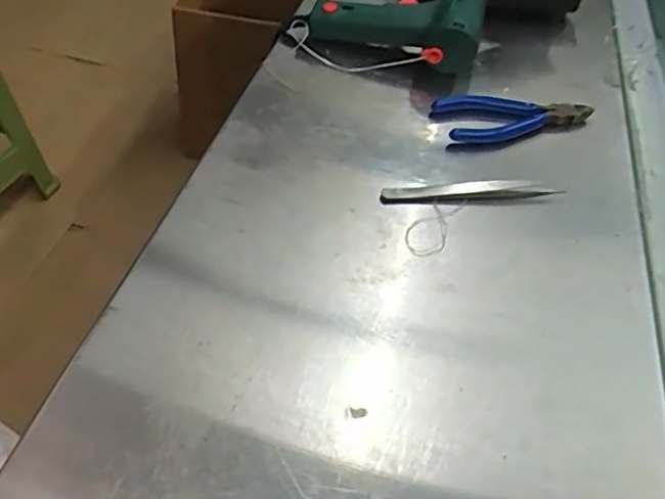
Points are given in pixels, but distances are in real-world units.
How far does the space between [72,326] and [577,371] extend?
1027 mm

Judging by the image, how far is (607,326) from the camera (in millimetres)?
344

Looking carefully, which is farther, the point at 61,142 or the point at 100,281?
the point at 61,142

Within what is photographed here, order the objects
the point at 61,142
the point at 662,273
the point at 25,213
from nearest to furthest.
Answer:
1. the point at 662,273
2. the point at 25,213
3. the point at 61,142

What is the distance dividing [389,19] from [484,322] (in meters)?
0.284

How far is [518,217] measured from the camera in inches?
16.18

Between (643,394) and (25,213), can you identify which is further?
(25,213)

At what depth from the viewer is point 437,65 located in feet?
1.670

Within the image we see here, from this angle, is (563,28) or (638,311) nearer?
(638,311)

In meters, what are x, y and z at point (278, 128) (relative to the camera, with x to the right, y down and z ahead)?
(-0.039, -0.089, 0.454)

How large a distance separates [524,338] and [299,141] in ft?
0.697

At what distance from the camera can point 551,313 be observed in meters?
0.349

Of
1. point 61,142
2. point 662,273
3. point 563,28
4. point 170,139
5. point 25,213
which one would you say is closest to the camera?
point 662,273

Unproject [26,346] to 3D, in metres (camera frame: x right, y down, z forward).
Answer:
(-0.564, 0.178, 1.142)

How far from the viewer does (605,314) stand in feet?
1.144

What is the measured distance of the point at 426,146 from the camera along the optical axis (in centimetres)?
45.9

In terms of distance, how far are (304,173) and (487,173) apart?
0.439 ft

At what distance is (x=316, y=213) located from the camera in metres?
0.401

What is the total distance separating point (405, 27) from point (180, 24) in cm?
94.8

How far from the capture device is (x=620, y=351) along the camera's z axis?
1.099 feet

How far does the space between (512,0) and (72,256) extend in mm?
982

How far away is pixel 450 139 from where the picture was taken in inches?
18.18

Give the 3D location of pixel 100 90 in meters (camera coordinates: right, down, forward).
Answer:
(-0.613, -0.421, 1.640)
